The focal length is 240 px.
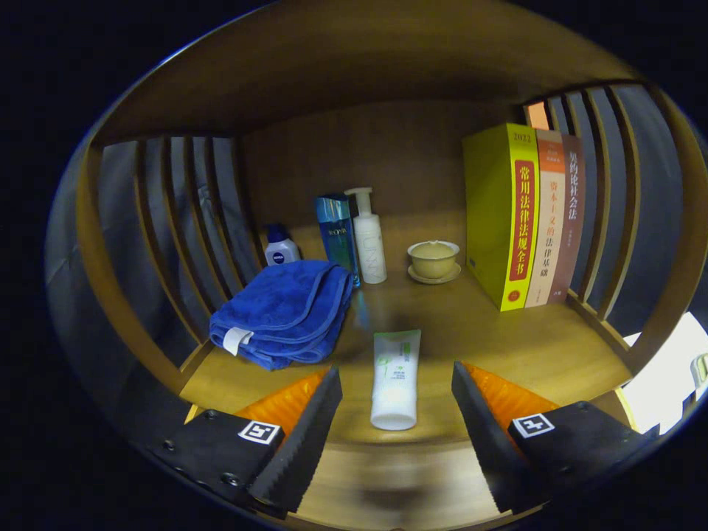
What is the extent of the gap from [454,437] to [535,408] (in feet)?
0.454

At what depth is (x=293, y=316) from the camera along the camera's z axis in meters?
0.304

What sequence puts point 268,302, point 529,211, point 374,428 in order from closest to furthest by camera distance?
point 374,428, point 529,211, point 268,302

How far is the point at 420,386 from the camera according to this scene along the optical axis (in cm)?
22.1

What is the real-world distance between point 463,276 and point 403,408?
13.57 inches

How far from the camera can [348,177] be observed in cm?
45.3

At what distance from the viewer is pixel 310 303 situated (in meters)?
0.316

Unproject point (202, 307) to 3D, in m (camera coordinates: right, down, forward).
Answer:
(-0.260, 0.076, 0.345)

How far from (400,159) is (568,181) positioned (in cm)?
30.7

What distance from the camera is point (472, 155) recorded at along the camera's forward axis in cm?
34.3

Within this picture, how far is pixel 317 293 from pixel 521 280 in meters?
0.294

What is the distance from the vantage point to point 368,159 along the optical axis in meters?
0.431

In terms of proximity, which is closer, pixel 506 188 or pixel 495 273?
pixel 506 188

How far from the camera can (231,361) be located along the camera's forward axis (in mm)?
305

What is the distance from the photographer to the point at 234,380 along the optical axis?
10.43 inches

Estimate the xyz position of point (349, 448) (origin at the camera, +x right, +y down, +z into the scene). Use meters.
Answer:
(-0.015, 0.196, 0.164)

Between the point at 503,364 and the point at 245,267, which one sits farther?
the point at 245,267

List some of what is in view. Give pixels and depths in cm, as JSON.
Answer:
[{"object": "desk", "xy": [477, 332], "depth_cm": 28.4}, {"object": "blue towel", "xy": [285, 310], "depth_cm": 31.1}, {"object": "white tube", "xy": [395, 377], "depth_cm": 20.3}]
